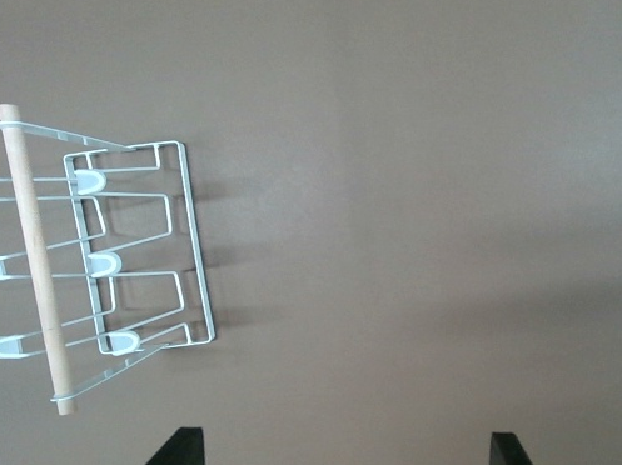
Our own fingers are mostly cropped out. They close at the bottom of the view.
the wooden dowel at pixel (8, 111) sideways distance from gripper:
left: 27.1 cm
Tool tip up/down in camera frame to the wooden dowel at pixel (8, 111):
up
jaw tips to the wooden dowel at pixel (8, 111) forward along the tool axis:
21.6 cm
